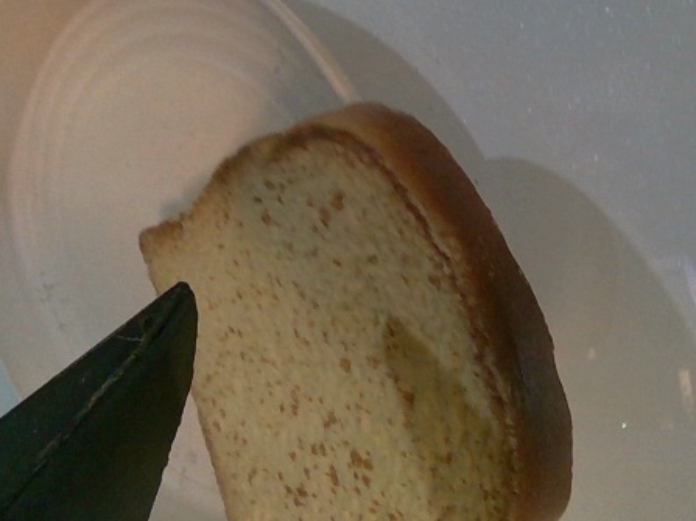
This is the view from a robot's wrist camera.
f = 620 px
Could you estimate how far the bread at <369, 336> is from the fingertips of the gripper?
4.0 centimetres
